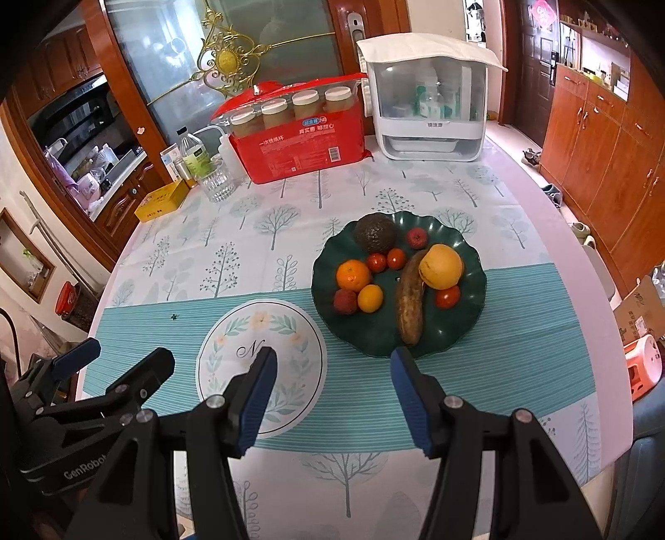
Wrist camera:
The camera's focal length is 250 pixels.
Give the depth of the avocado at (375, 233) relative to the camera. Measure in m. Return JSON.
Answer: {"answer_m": 0.342}
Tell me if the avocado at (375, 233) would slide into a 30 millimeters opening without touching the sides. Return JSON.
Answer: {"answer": false}
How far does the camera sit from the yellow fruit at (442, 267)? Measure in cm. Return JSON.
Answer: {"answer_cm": 27.1}
